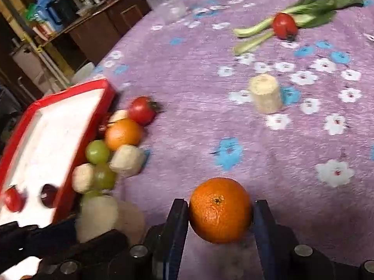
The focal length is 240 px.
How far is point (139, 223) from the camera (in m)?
0.135
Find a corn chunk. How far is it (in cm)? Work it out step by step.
Location: (266, 93)
Edges: (261, 74), (269, 114)
Size in the image = √((269 − 261)² + (114 − 74)²) = 41 px
Real size ≈ 3.4 cm
Depth = focal length × real size ÷ size in the image = 240 × 3.4 ÷ 41 = 19.9 cm
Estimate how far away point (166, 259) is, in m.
0.075
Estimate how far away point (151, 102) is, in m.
0.238
